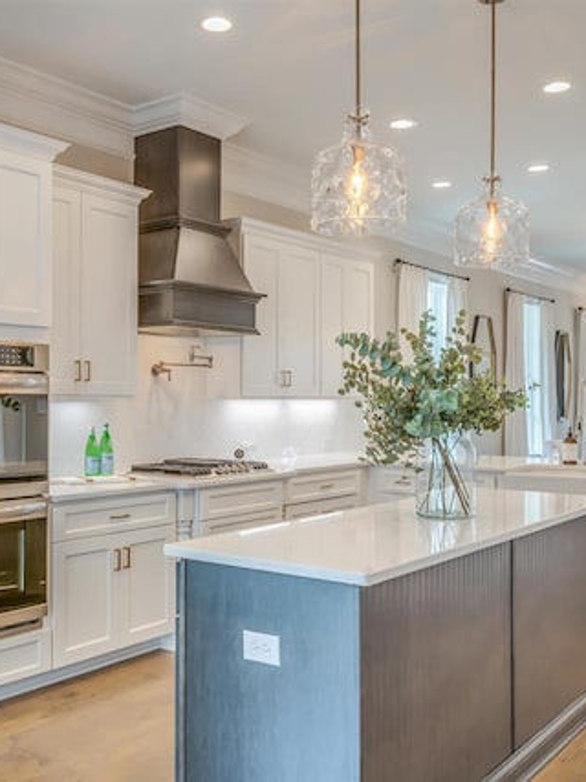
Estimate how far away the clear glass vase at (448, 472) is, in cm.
302.9
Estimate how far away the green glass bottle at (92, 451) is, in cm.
455.5
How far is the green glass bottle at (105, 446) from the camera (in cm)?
459.0
